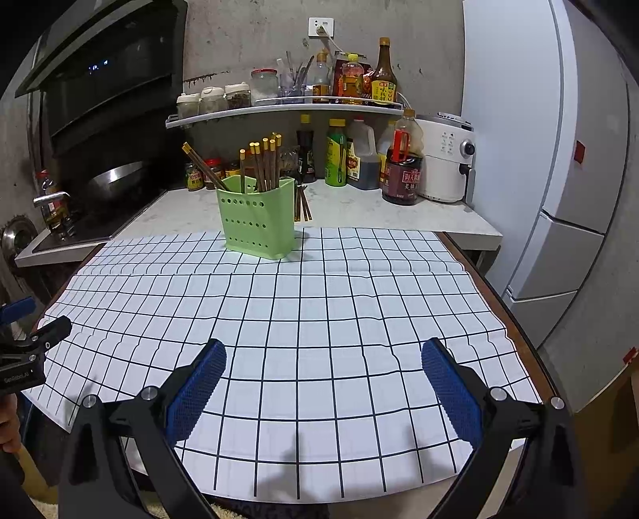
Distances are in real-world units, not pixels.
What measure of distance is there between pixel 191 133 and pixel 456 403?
1045 mm

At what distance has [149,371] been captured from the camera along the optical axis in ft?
0.798

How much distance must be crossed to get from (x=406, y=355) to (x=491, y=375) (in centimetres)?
12.6

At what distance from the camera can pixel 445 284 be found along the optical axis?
0.401 m

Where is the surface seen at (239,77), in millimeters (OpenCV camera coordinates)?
(-298, -701, 636)

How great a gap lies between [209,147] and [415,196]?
2.518 feet

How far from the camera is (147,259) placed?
44.3 centimetres

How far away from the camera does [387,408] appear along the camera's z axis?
22.9 cm

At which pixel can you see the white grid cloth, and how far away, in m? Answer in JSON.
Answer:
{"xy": [304, 311], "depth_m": 0.348}

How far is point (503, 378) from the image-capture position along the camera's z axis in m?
0.242

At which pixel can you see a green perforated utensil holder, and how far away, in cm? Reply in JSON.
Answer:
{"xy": [258, 218], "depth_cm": 41.3}

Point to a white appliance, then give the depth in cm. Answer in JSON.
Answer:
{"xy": [445, 160], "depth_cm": 65.5}

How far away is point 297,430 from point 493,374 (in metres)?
0.257

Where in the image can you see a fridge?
(559, 160)

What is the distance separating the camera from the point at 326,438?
20.4cm

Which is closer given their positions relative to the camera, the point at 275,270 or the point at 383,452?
the point at 383,452

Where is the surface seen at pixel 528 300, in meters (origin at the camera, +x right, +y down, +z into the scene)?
(0.639, 0.086, 0.562)

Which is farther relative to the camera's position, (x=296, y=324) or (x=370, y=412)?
(x=296, y=324)

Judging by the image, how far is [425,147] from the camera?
2.141 ft

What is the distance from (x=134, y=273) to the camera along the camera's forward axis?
1.307ft
